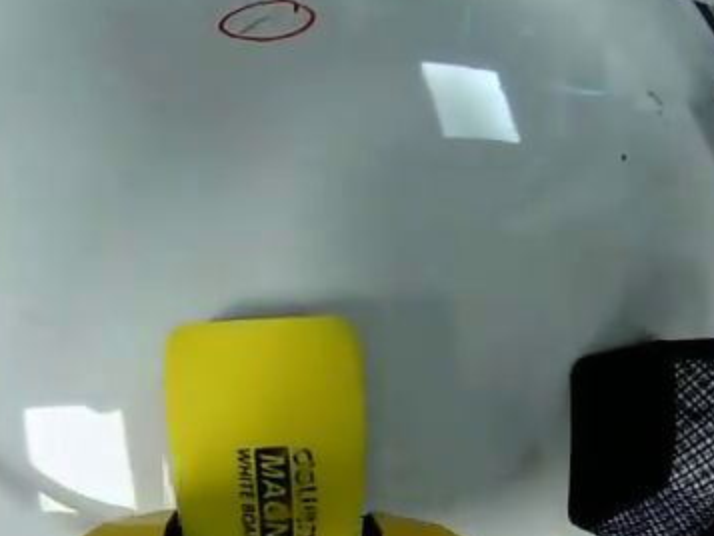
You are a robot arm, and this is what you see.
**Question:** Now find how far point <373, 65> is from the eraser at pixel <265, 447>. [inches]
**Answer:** 5.6

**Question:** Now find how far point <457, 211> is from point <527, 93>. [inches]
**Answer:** 3.1

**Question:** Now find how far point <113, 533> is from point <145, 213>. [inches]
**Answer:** 3.8

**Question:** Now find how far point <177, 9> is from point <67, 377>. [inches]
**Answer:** 6.0

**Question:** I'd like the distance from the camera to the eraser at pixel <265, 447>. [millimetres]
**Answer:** 86

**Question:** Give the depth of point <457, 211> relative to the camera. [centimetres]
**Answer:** 14.9

